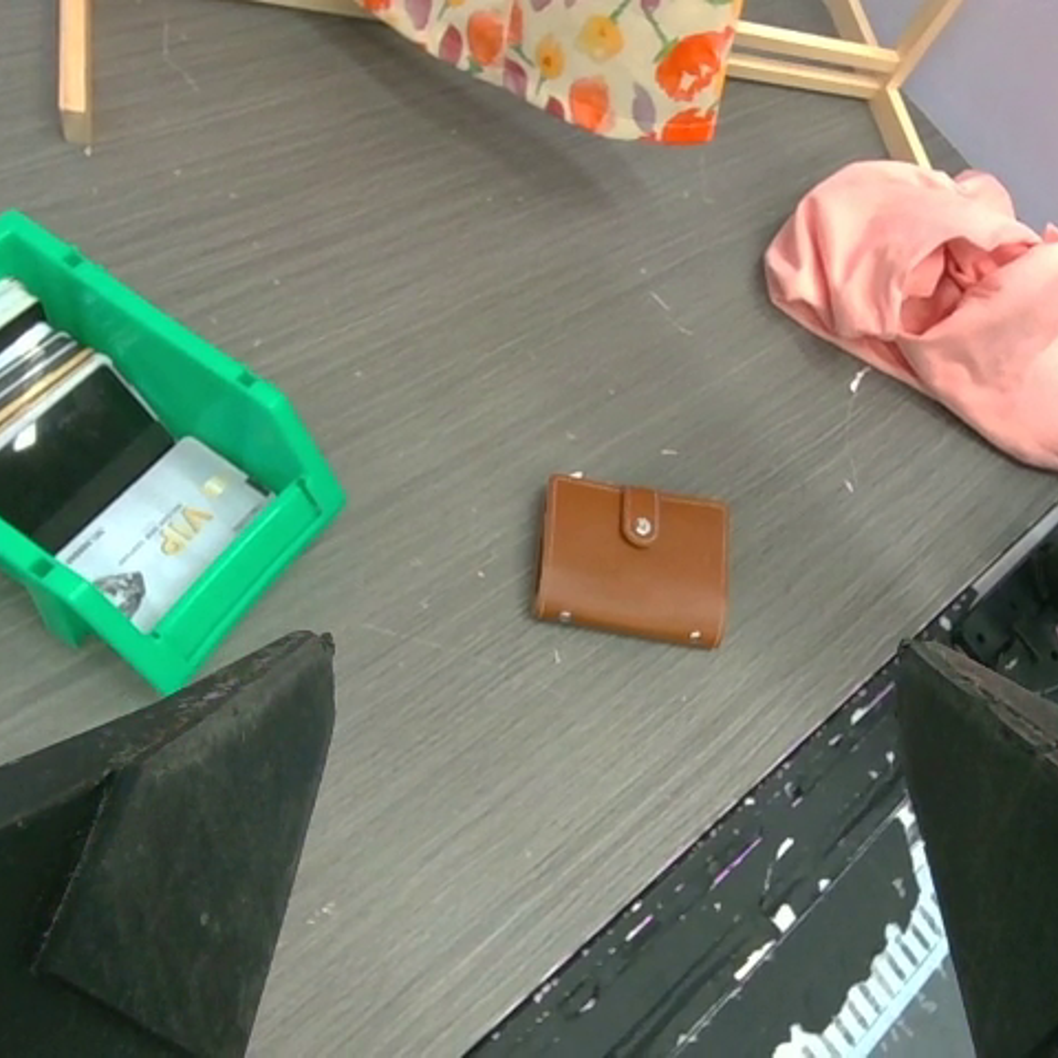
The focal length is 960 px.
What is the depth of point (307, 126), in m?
0.58
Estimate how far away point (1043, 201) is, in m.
0.82
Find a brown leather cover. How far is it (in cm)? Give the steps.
Position in the image: (638, 541)
Endpoints: (542, 546), (727, 577)
Apparent size = √((727 - 542)² + (577 - 546)²) = 188 px
Real size ≈ 10.3 cm
Depth = focal length · real size / apparent size = 960 · 10.3 / 188 = 52.6 cm
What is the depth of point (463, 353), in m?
0.55
